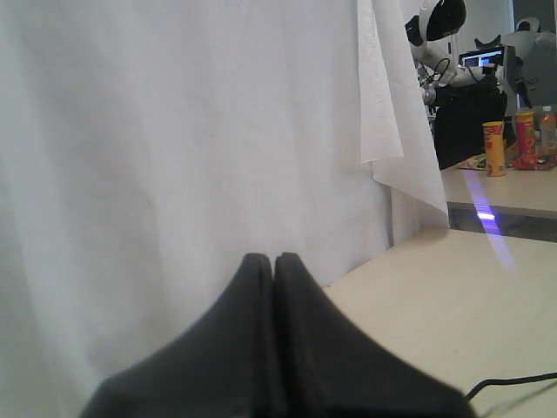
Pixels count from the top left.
Looking through the camera, the white curtain @ (173, 131) is about 0.66 metres away.
Depth-wise, of point (553, 90) and point (65, 209), the nearer is point (65, 209).
The distance from point (503, 213) to the white curtain @ (173, 131) is 1.17 metres.
